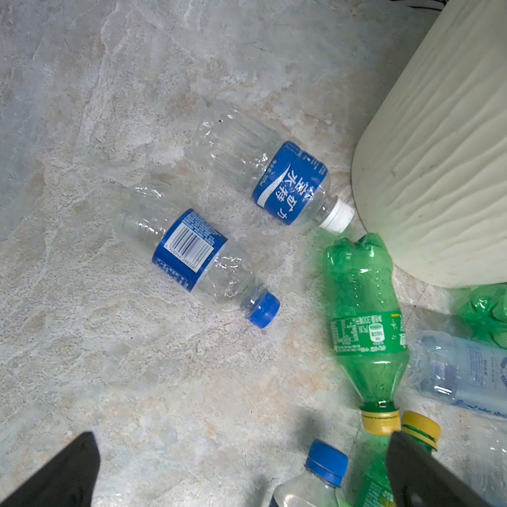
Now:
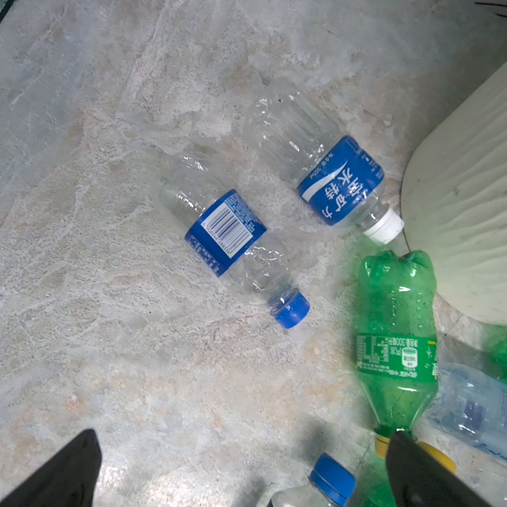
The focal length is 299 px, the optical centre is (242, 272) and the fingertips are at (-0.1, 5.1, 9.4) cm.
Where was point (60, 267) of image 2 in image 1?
[39, 311]
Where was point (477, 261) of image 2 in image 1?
[423, 232]
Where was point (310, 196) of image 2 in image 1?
[264, 201]
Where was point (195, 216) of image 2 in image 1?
[158, 240]
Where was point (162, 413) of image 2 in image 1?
[157, 431]
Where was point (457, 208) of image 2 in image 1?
[397, 188]
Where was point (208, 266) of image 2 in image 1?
[179, 284]
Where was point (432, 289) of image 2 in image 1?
[388, 266]
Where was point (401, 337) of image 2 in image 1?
[367, 315]
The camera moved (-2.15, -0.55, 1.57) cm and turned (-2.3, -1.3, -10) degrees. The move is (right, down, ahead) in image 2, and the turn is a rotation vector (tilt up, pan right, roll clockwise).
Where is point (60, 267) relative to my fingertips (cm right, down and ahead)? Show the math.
Same point in image 1: (39, 311)
Lens distortion: small
Corrected for the turn = (39, 311) rotated by (2.3, 1.3, 10) degrees = (47, 264)
Shift in x = 47 - 60 = -13 px
Pixels from centre = 47 - 242 = -195 px
Depth = (focal length * move right - pixels from centre * move ahead) / shift = (299 * (-2.15) - (-195) * 1.57) / (-13) = (-642.85 - (-306.15)) / (-13) = -336.7 / (-13) = 25.9 cm
Right of the camera = (x - centre x) * depth / focal length = (60 - 242) * 25.9 / 299 = -15.8 cm
Down from the camera = (y - centre y) * depth / focal length = (267 - 272) * 25.9 / 299 = -0.4 cm
Offset = (right, down, depth) - fingertips = (-15.8, -0.4, 25.9) - (-0.1, 5.1, 9.4) = (-15.7, -5.5, 16.5) cm
Between the fingers? no
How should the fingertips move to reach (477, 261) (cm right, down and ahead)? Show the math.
Same point in image 1: (423, 232)
Lens distortion: small
Corrected for the turn = (423, 232) rotated by (2.3, 1.3, 10) degrees = (438, 252)
Shift in x = 438 - 477 = -39 px
Pixels from centre = 438 - 242 = 196 px
Depth = (focal length * move right - pixels from centre * move ahead) / shift = (299 * (-2.15) - 196 * 1.57) / (-39) = (-642.85 - 307.72) / (-39) = -950.57 / (-39) = 24.4 cm
Right of the camera = (x - centre x) * depth / focal length = (477 - 242) * 24.4 / 299 = 19.2 cm
Down from the camera = (y - centre y) * depth / focal length = (261 - 272) * 24.4 / 299 = -0.9 cm
Offset = (right, down, depth) - fingertips = (19.2, -0.9, 24.4) - (-0.1, 5.1, 9.4) = (19.3, -6.0, 15.0) cm
Between the fingers? no
